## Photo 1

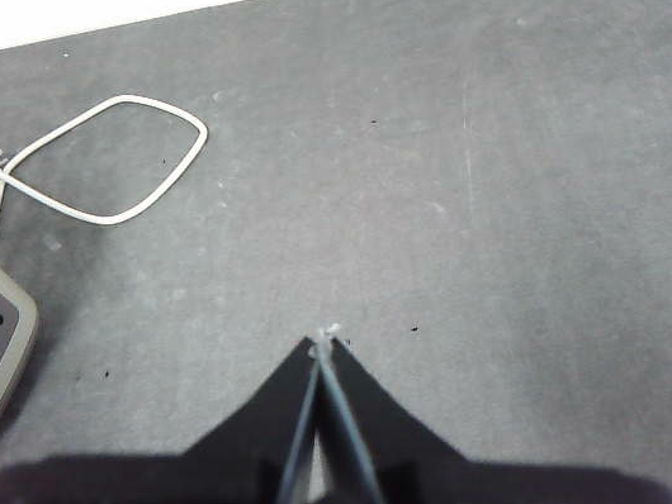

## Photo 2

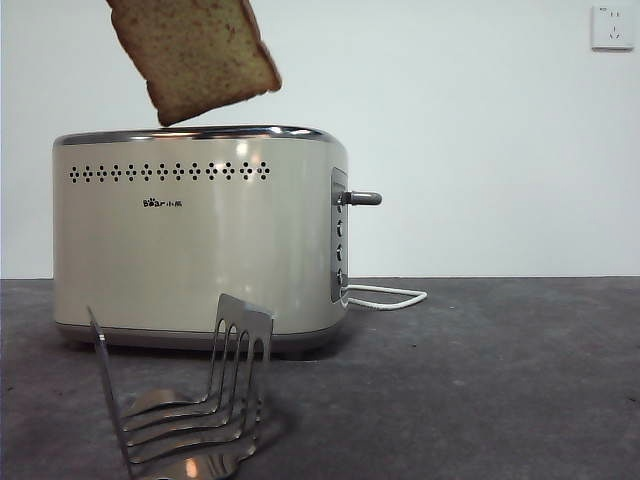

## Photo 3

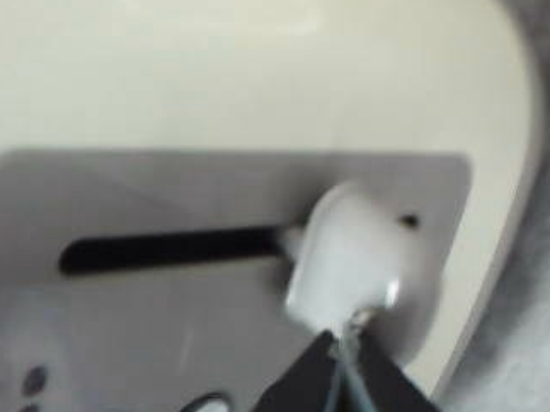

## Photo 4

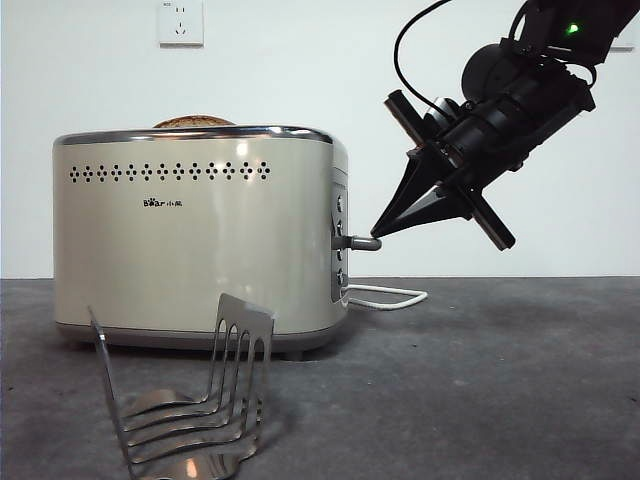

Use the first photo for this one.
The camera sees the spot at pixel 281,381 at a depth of 10.3 cm.
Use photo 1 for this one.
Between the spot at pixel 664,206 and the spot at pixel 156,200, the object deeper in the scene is the spot at pixel 156,200.
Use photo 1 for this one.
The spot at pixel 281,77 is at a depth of 64.3 cm.
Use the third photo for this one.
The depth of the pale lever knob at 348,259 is 13.5 cm.
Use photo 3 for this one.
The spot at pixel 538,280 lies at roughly 20.6 cm from the camera.
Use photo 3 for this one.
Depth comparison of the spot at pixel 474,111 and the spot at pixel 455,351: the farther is the spot at pixel 455,351.
